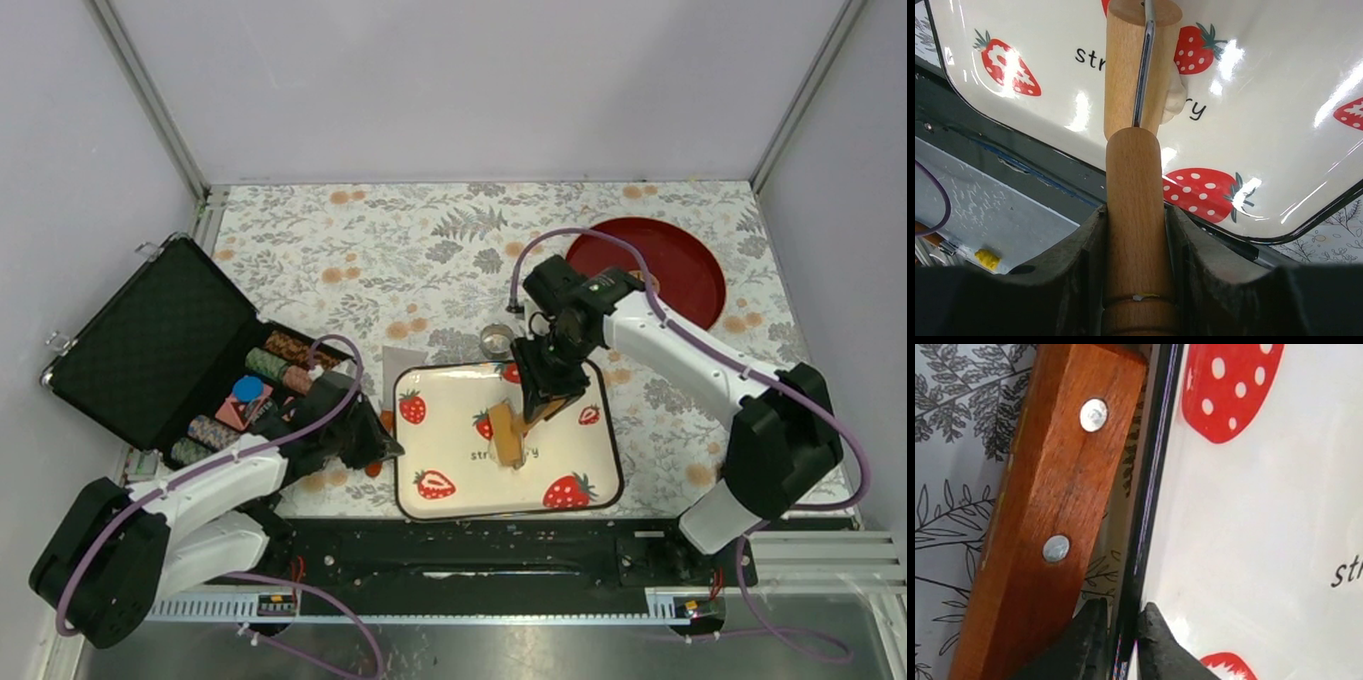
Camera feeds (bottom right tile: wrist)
What's the distance to the surface at x=1115, y=560 from the camera position?
Answer:
around 0.141 meters
What's the distance to the reddish wooden handle at x=1047, y=505 from the camera position?
Answer:
around 0.110 meters
What's the distance to the surface at x=1299, y=576 from the camera position?
Answer:
around 0.208 meters
What's the distance to the surface at x=1082, y=559 from the camera position?
Answer:
around 0.121 meters
